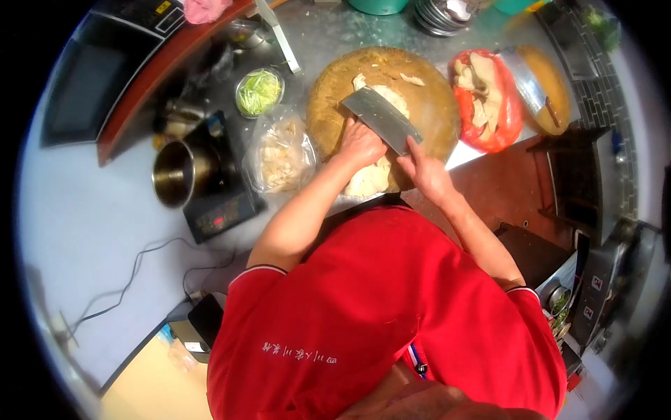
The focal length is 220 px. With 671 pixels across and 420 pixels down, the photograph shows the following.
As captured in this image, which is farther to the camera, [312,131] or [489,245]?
[312,131]

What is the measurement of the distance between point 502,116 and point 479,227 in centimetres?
40.8

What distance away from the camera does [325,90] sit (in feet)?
1.538

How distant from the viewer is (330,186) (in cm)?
41.4

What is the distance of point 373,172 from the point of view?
0.502m

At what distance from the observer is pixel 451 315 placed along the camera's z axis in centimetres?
18.3

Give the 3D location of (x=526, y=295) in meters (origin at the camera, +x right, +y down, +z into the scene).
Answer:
(0.291, 0.133, 0.250)

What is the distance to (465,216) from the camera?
379 mm

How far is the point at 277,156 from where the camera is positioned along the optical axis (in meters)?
0.562

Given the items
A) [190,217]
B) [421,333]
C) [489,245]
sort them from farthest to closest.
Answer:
[190,217] → [489,245] → [421,333]

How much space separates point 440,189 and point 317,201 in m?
0.243

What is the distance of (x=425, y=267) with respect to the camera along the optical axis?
25.6 cm

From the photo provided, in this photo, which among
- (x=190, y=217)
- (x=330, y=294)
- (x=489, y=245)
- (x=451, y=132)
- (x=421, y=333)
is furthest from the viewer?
(x=190, y=217)

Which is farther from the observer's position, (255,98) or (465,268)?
(255,98)

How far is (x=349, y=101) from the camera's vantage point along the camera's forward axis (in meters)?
0.438

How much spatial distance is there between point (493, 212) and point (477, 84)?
131.3cm

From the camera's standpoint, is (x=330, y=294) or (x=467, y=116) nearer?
(x=330, y=294)

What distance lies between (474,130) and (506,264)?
410 millimetres

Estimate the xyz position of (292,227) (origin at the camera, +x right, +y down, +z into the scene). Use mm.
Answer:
(-101, 21, 366)

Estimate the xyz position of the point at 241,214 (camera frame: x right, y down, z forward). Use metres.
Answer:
(-0.329, -0.003, 0.590)

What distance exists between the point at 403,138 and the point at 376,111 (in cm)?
8.7

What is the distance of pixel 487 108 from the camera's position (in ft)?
1.663

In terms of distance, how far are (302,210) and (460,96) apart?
1.809 ft
